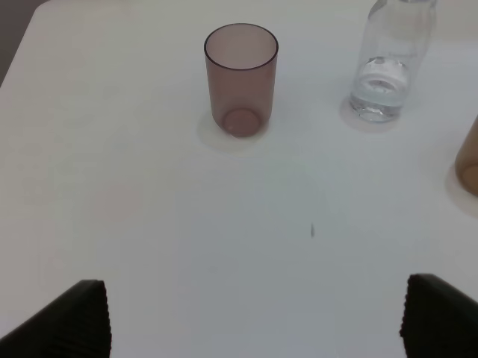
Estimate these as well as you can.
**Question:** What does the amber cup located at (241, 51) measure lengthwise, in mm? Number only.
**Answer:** 109

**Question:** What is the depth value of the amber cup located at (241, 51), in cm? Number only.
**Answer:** 44.7

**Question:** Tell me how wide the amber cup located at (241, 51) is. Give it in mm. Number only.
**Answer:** 61

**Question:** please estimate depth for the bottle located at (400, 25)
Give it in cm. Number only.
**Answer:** 40.4

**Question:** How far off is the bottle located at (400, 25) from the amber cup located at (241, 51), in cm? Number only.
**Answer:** 14.7

